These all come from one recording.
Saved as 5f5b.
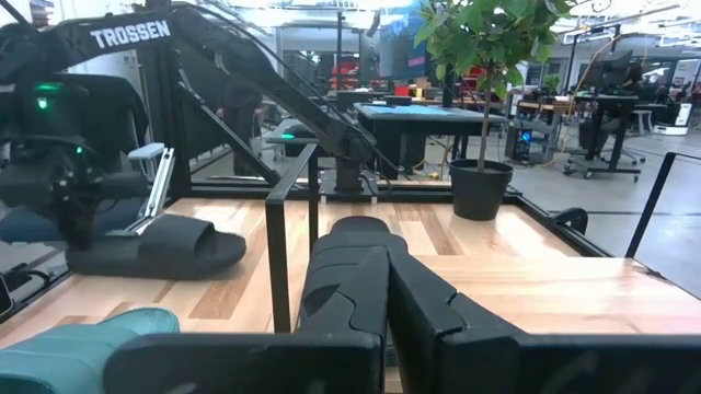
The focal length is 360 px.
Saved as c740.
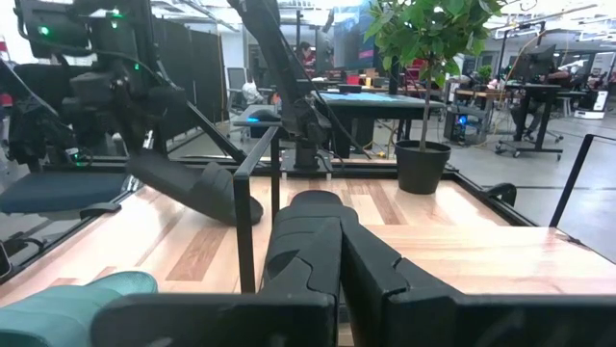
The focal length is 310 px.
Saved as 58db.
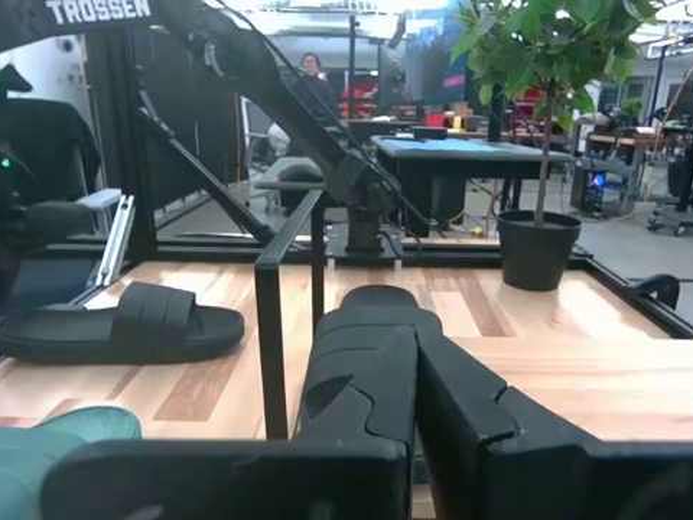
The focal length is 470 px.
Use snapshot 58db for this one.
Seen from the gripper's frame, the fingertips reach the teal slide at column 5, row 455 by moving 213 mm to the left, 136 mm down and 109 mm forward.
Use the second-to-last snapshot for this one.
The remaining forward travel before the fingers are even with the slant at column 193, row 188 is 359 mm.
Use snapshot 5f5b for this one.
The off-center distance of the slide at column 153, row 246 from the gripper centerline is 265 mm to the left.
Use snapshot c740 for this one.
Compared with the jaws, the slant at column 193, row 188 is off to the left.
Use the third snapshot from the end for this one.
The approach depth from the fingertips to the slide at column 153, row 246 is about 309 mm.
